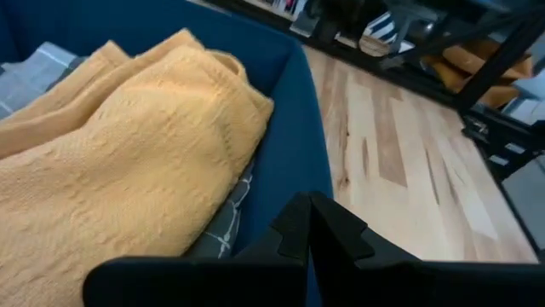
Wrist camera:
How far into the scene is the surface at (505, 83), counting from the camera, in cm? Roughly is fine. about 103cm
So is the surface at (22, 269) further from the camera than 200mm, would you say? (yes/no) no
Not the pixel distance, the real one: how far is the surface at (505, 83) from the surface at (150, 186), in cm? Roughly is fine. about 132cm
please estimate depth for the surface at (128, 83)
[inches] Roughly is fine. about 7in
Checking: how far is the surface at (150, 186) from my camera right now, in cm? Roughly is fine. about 16cm
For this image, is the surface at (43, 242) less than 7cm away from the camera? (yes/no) no
